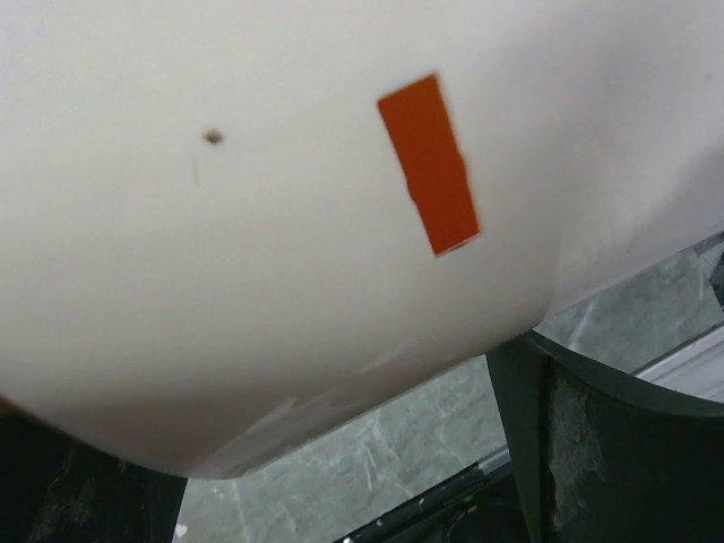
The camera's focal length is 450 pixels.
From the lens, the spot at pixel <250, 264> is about 2.2 inches away.
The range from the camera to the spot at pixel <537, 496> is 4.1 inches.
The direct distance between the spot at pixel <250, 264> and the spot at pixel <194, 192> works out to 0.4 inches.
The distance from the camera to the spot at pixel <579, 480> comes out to 3.4 inches.
